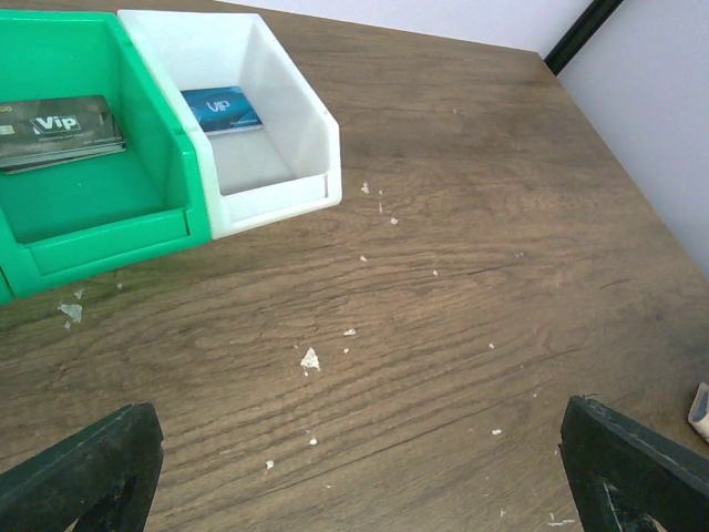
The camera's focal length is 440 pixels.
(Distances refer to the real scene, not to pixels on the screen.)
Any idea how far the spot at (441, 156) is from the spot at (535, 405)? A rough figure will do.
About 296 mm

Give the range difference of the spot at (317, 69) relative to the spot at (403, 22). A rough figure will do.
About -119 mm

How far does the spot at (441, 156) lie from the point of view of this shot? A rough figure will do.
About 522 mm

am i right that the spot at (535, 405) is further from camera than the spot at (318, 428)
Yes

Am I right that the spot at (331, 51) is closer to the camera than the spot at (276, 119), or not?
No

